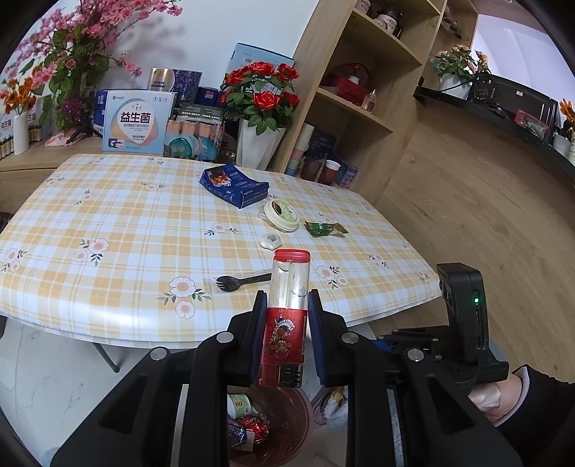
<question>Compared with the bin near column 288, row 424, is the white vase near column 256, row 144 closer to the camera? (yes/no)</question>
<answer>no</answer>
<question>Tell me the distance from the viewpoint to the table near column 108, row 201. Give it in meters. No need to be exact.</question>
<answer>0.36 meters, roughly.</answer>
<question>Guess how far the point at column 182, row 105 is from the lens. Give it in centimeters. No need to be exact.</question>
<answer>The depth is 68 centimeters.</answer>
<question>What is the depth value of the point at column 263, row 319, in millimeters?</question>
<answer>The camera is 103 millimeters from the point at column 263, row 319.</answer>
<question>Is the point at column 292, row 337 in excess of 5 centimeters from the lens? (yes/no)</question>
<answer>yes</answer>
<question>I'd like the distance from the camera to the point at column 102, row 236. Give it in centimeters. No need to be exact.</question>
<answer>29 centimeters.</answer>
